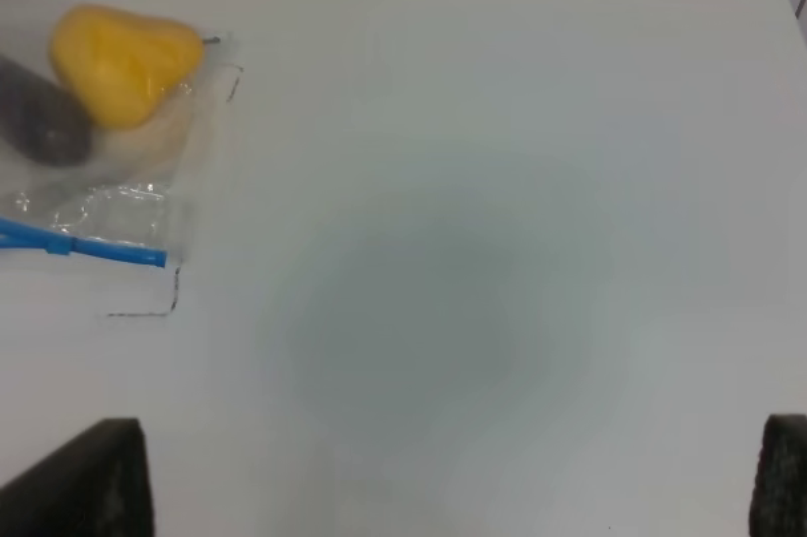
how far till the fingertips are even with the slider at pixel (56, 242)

32.6 cm.

